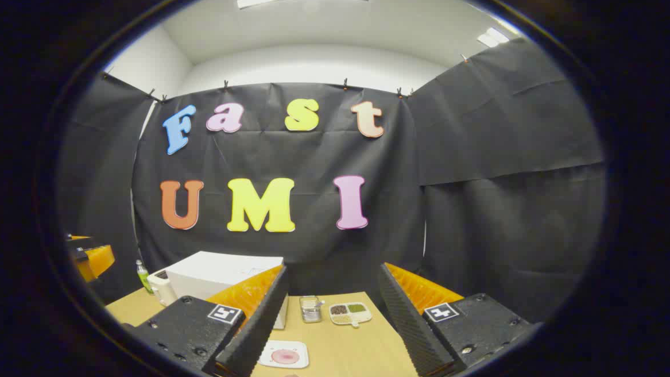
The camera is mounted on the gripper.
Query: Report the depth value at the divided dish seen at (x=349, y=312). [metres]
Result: ~0.576 meters
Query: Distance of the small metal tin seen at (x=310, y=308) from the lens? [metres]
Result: ~0.553 meters
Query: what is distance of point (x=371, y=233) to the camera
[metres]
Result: ~0.941 meters
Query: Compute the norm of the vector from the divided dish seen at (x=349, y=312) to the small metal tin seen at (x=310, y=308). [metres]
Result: ~0.161 meters
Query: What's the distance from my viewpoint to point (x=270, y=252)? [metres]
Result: ~0.825 meters
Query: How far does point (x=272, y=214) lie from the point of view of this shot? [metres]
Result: ~0.865 meters
